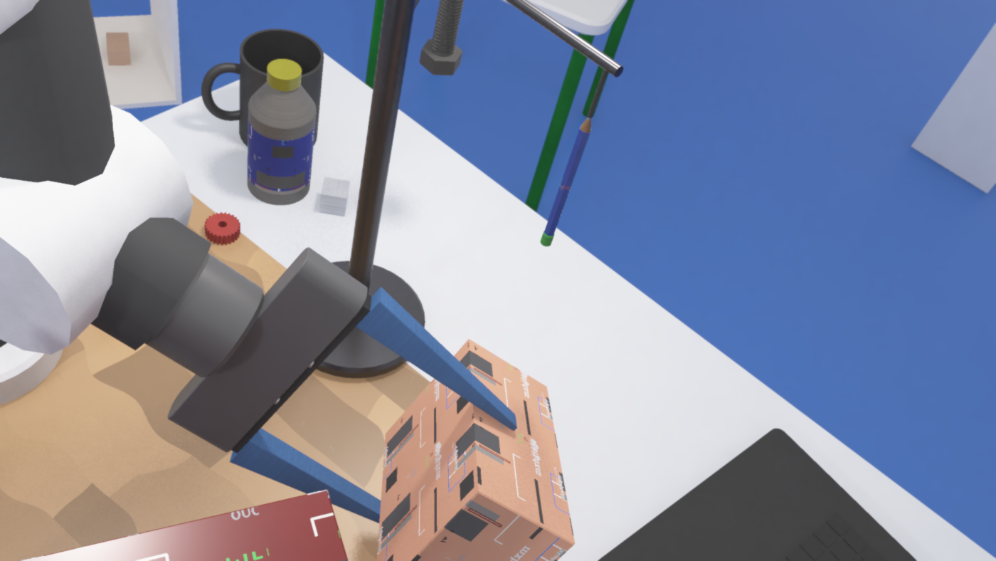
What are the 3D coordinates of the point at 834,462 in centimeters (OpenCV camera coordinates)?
(30.6, 16.5, 86.4)

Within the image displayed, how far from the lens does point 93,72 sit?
47.8 centimetres

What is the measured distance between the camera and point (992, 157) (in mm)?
2264

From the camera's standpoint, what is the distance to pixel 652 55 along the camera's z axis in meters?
2.421

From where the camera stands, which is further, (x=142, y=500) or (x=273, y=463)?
(x=142, y=500)

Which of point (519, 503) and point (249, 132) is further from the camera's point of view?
point (249, 132)

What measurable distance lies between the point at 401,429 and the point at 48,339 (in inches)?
9.99

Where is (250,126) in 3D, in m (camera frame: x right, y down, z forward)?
(-0.229, -0.143, 0.880)

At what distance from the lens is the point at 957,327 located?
1973 mm

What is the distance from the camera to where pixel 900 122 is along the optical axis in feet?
8.047

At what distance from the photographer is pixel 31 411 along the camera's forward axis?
0.735 meters

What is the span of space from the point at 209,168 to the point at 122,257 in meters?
0.474

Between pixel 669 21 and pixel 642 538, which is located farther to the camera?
pixel 669 21

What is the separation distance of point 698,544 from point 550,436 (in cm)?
21.7

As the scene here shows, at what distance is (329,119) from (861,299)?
134.1 centimetres

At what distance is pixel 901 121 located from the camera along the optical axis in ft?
8.057

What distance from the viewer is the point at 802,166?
7.340 feet
